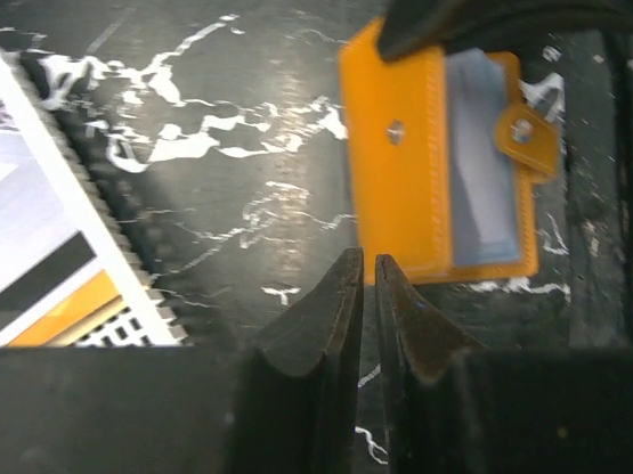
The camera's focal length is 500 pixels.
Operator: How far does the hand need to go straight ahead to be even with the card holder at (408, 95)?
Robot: ~56 millimeters
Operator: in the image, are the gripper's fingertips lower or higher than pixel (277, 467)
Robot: higher
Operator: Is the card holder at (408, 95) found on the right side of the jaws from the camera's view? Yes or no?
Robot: yes
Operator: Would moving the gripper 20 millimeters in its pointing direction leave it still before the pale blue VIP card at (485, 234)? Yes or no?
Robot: yes
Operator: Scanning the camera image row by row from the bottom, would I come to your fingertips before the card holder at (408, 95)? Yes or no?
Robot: yes
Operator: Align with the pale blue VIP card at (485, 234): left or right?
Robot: right
